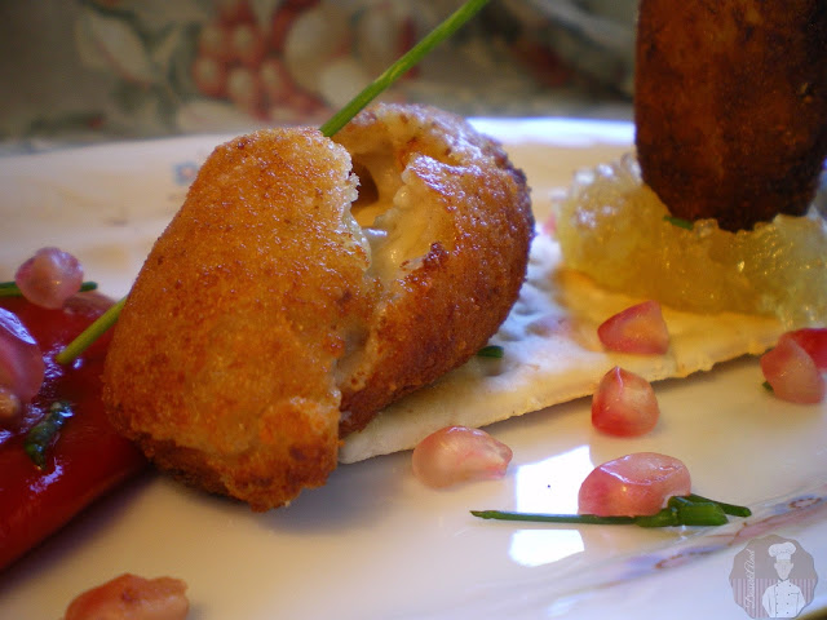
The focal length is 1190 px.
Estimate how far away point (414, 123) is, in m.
0.127
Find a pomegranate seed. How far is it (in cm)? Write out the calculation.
Position in the image: (633, 485)
Edges: (578, 499), (688, 472)
Span in the image = sqrt((688 - 578)**2 + (499 - 472)**2) = 113 px
Physical span ~ 1.1 cm
Depth = focal length * physical span / span in the image = 1190 * 1.1 / 113 = 11.6 cm
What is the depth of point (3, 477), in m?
0.105
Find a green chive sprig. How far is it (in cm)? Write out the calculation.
Position in the image: (664, 517)
Edges: (473, 514), (750, 512)
Span in the image = sqrt((750 - 473)**2 + (514 - 512)**2) = 277 px
Physical span ~ 2.5 cm
Depth = focal length * physical span / span in the image = 1190 * 2.5 / 277 = 10.7 cm
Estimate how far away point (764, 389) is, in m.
0.130
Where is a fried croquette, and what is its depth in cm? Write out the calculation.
Position in the image: (313, 295)
Edges: (135, 438), (499, 147)
Span in the image = sqrt((499 - 135)**2 + (438 - 147)**2) = 466 px
Physical span ~ 4.3 cm
Depth = focal length * physical span / span in the image = 1190 * 4.3 / 466 = 11.0 cm
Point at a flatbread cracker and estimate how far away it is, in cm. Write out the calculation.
Position in the image: (556, 357)
Edges: (346, 438), (773, 318)
Span in the image = sqrt((773 - 346)**2 + (438 - 318)**2) = 444 px
Physical span ~ 4.9 cm
Depth = focal length * physical span / span in the image = 1190 * 4.9 / 444 = 13.1 cm
